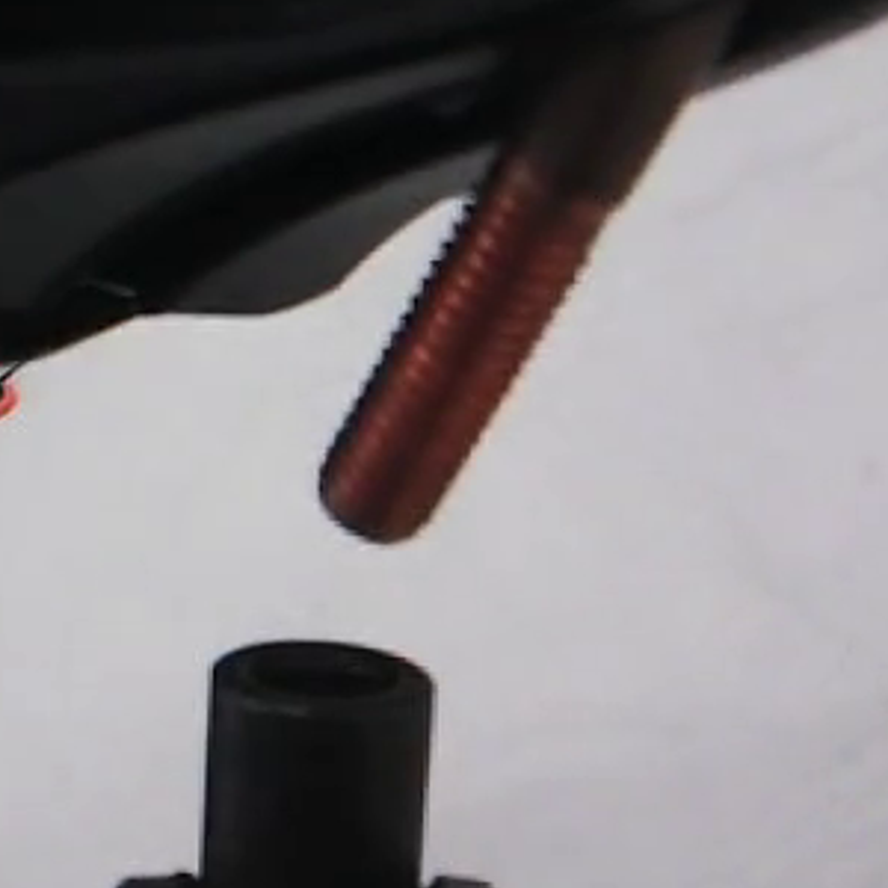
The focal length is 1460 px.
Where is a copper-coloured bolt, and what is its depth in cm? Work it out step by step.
Location: (519, 250)
Endpoints: (348, 528), (657, 27)
Size in pixels = √((657 - 348)² + (528 - 27)²) = 589 px
Physical size ≈ 3.7 cm
Distance from the camera = focal length · physical size / size in pixels = 1460 · 3.7 / 589 = 9.2 cm
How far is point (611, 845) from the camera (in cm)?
37.7
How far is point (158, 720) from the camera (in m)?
0.469
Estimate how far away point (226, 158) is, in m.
0.096
